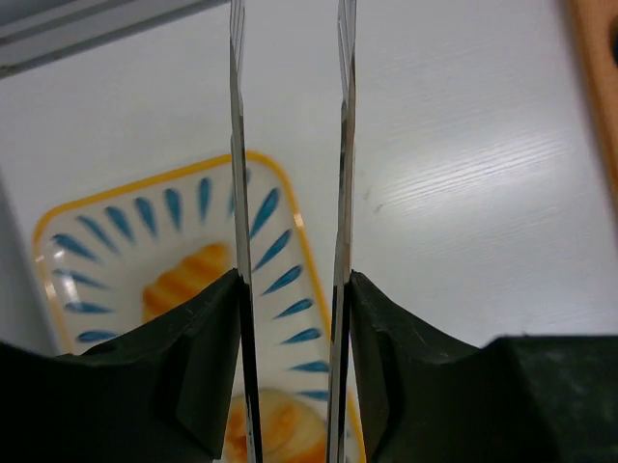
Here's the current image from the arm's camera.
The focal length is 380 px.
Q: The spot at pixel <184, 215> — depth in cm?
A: 36.9 cm.
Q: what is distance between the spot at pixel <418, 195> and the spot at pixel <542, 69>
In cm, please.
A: Close to 16.1 cm.
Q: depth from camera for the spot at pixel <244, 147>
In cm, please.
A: 36.2 cm.
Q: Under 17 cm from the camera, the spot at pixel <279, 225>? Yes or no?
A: No.
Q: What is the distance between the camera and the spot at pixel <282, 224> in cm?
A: Maybe 36.7 cm.
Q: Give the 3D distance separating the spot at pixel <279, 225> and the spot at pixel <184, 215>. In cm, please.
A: They're about 9.3 cm apart.
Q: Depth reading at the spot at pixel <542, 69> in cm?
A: 34.7 cm, roughly.
